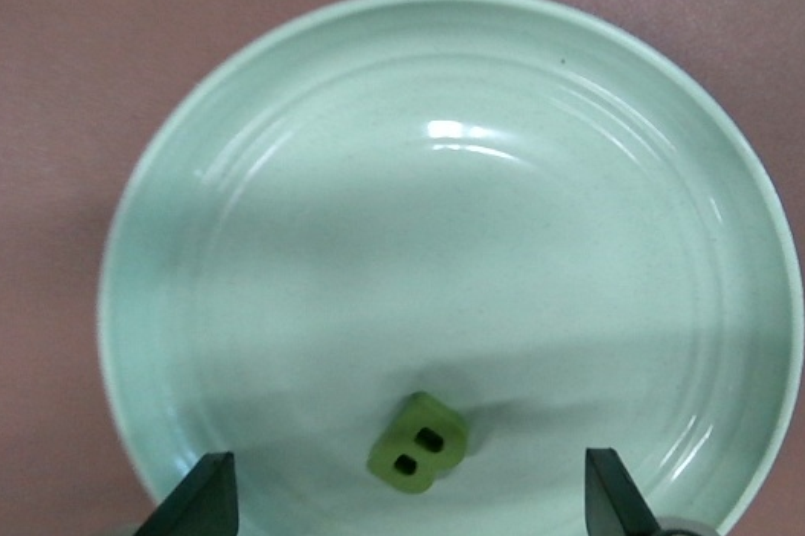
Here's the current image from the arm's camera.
Seen from my wrist camera, is the pale green plate seen at (462, 196) above or below my line, and how far in inches? Leave out the unit. Use signs: + is down.
-2.8
Relative to my gripper, is the pale green plate seen at (462, 196) on the left or the right?
right
